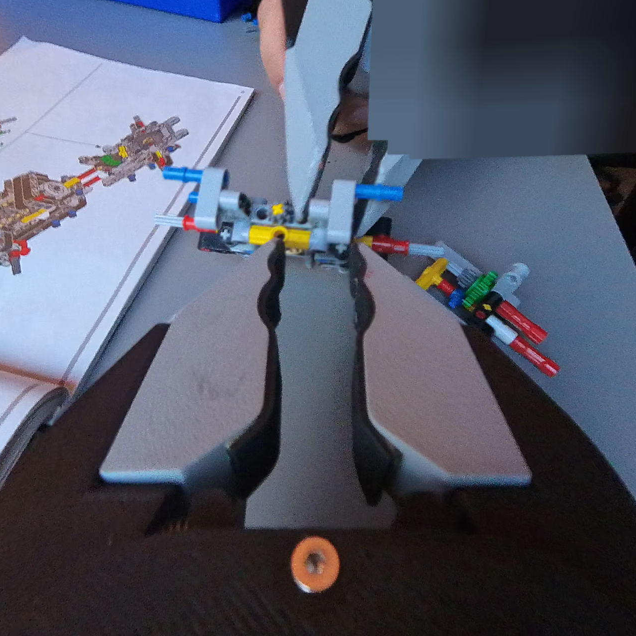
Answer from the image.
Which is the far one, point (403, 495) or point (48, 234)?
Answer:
Point (48, 234).
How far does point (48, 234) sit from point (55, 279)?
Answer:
3.3 cm.
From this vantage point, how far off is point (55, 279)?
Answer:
20.1 cm.
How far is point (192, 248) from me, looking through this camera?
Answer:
22.5 cm.
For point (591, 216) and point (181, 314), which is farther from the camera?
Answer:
Point (591, 216).
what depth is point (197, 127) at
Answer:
27.5 cm.
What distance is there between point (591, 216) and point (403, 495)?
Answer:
27.7 cm.
